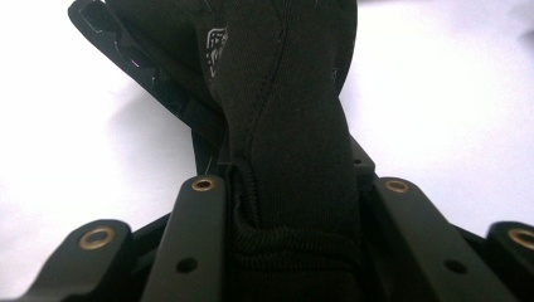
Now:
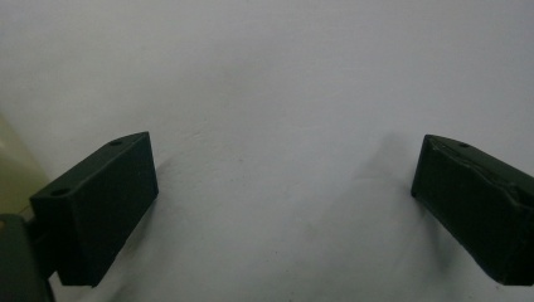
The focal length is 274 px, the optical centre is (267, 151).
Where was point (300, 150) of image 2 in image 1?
out of view
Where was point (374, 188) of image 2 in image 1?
out of view
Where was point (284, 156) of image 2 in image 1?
out of view
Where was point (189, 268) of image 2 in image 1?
out of view
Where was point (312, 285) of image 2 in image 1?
out of view
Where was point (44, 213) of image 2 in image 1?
on the gripper
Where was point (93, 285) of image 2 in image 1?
on the gripper
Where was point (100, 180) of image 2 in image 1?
on the gripper
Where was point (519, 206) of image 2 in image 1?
on the gripper
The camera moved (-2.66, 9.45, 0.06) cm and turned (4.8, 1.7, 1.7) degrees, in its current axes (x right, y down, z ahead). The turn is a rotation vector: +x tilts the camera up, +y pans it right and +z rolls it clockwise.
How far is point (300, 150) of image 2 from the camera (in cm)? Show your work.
In image 1: out of view, so can't triangulate
Depth by eye ≈ 10.5 cm
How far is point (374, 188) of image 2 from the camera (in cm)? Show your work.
In image 1: out of view, so can't triangulate
Depth by eye ≈ 10.0 cm
